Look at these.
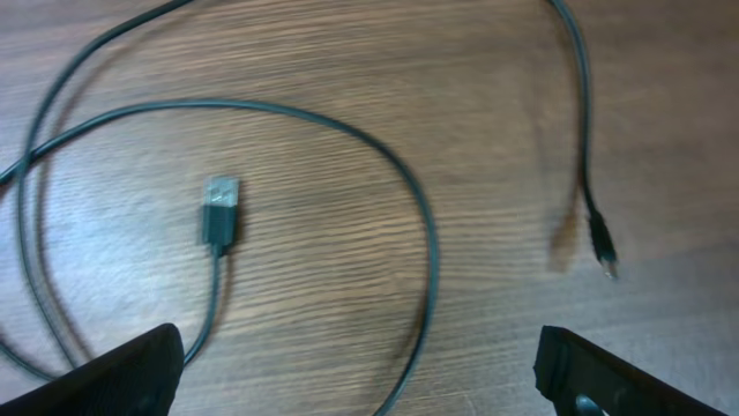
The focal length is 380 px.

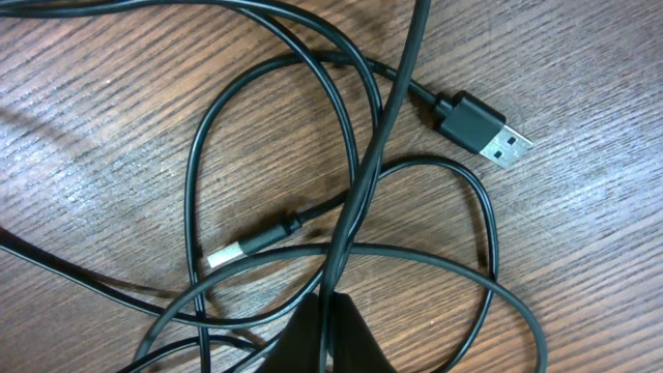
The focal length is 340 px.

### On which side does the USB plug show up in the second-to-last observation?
left

